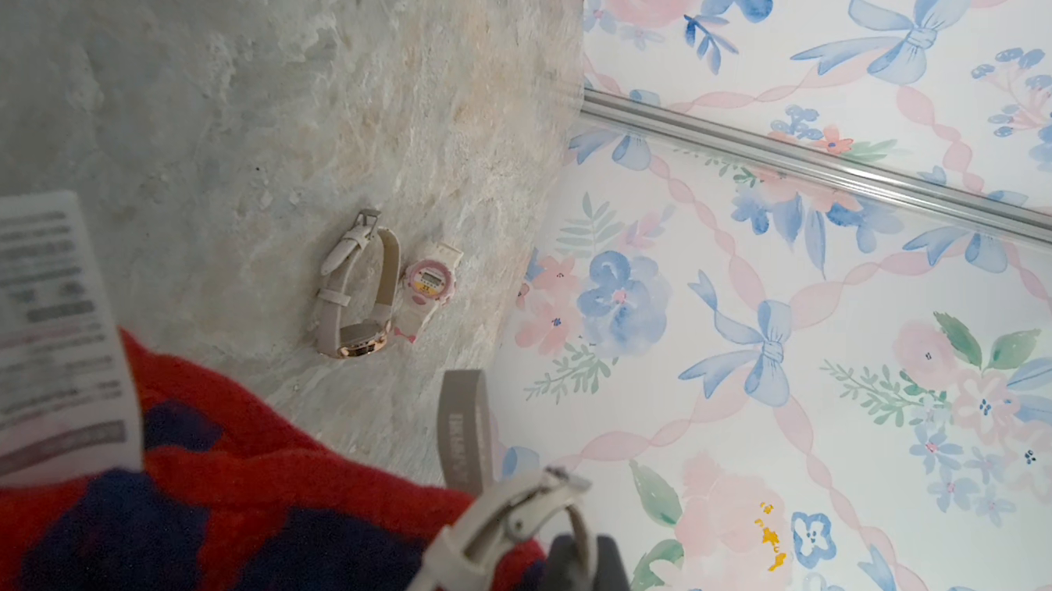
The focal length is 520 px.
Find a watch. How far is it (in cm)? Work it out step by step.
Location: (354, 340)
Endpoints: (349, 357), (366, 209)
Size in the image = √((366 - 349)² + (357 - 209)²) = 149 px
Actual size ≈ 7.0 cm
Distance = focal length × actual size / size in the image = 520 × 7.0 / 149 = 24.4 cm
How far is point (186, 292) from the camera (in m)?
0.177
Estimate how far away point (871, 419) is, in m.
0.708
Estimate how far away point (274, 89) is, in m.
0.192
